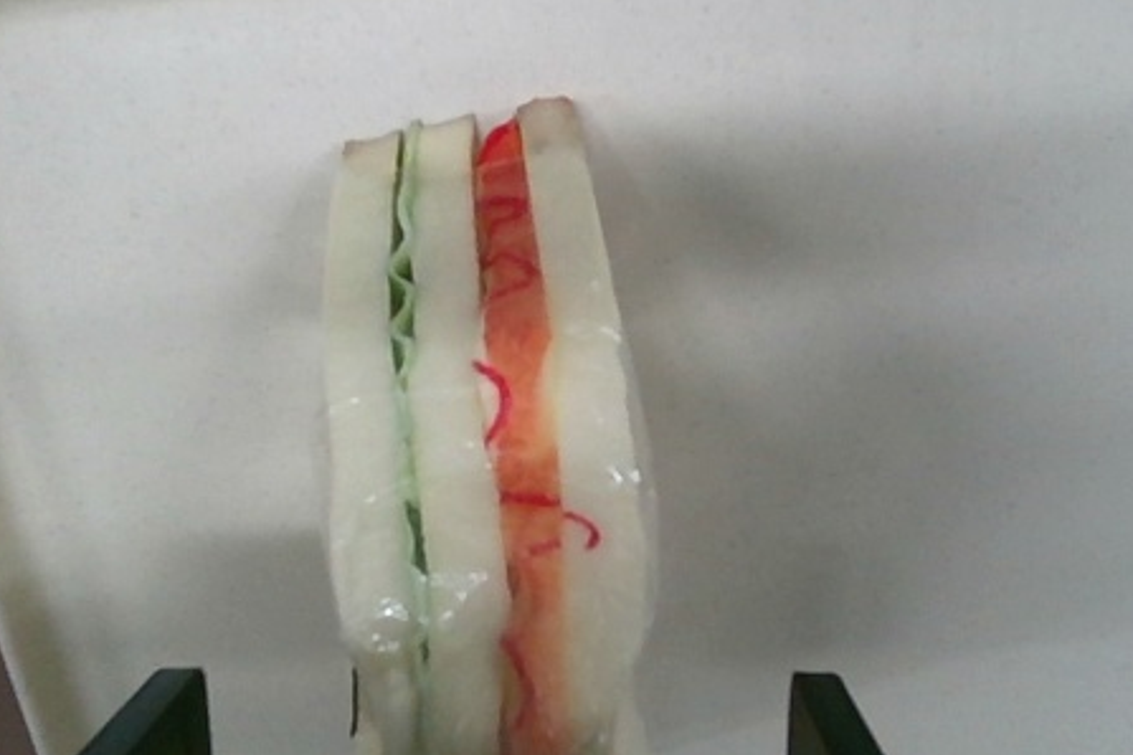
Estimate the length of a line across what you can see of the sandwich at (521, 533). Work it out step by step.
True span: about 4.8 cm
Endpoints: (330, 539), (654, 530)
Span in pixels = sqrt((654 - 330)^2 + (539 - 530)^2) = 324 px
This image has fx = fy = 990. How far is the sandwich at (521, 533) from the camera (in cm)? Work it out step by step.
Distance from the camera = focal length * true span / span in pixels = 990 * 4.8 / 324 = 14.7 cm
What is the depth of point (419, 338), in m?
0.16
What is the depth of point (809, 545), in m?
0.23
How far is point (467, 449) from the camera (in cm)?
14.8
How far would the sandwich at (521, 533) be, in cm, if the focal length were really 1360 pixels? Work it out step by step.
Distance from the camera = focal length * true span / span in pixels = 1360 * 4.8 / 324 = 20.1 cm
